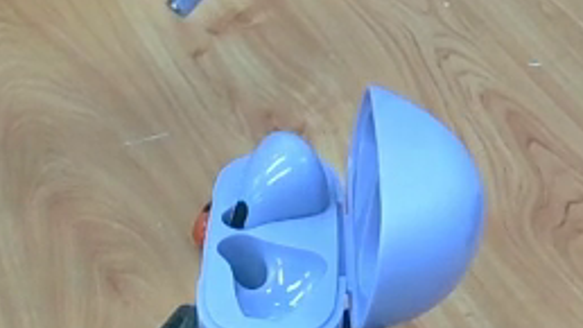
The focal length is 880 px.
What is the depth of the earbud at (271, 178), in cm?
14.0
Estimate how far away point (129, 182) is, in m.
0.40
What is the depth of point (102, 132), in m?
0.42
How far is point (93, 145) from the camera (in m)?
0.41
